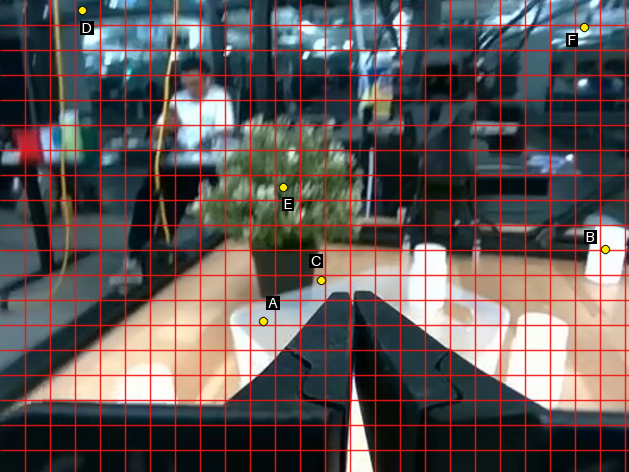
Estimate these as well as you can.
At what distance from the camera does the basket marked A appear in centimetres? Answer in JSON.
{"estimate_cm": 38}
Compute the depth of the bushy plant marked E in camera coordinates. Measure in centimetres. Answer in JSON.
{"estimate_cm": 48}
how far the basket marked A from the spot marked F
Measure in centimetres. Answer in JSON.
{"estimate_cm": 336}
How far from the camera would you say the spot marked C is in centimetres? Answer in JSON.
{"estimate_cm": 63}
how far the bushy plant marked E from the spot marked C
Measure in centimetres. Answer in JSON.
{"estimate_cm": 20}
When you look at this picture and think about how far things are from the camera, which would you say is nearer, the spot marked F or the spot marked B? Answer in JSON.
{"estimate": "spot marked B"}
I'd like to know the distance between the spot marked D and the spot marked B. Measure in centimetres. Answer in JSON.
{"estimate_cm": 388}
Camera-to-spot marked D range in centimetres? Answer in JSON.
{"estimate_cm": 335}
